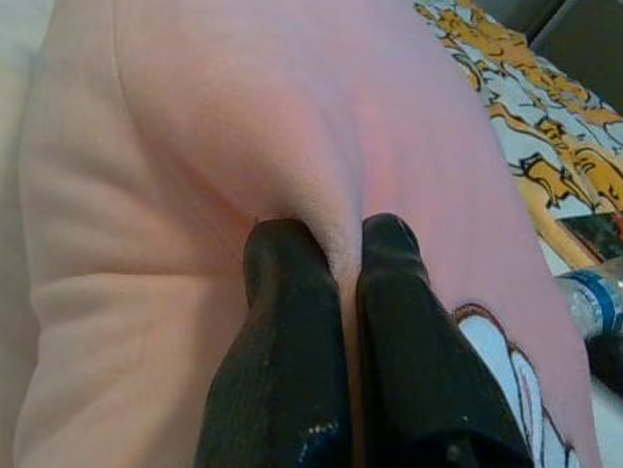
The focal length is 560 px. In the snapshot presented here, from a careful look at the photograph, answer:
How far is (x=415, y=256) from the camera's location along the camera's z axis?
0.09 metres

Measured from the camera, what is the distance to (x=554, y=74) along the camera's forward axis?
1120 mm

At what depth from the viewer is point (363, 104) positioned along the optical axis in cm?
14.7

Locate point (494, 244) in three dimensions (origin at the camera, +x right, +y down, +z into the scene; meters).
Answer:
(0.053, 0.003, 0.166)

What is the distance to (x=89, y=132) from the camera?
0.14m

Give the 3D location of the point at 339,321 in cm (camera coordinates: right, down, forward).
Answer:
(0.4, 1.2, 7.4)

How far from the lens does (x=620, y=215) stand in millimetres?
687

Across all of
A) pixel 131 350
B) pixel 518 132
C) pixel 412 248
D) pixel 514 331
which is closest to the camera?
pixel 412 248

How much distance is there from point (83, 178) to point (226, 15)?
0.06 meters

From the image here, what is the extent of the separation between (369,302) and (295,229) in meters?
0.02

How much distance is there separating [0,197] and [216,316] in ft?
0.61

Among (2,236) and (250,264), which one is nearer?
(250,264)

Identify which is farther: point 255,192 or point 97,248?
point 97,248

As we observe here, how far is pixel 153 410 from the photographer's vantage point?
0.10 meters

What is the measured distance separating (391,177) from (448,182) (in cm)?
3.5

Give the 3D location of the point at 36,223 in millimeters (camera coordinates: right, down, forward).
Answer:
(-83, -3, 163)

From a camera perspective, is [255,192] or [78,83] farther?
[78,83]

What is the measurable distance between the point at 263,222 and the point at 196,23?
73mm

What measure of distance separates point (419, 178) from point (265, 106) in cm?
5.8

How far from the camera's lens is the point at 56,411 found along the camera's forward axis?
0.387ft

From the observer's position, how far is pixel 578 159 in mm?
766

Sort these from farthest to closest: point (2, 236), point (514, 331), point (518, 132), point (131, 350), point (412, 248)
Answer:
point (518, 132) → point (2, 236) → point (514, 331) → point (131, 350) → point (412, 248)

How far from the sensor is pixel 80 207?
14.3 cm
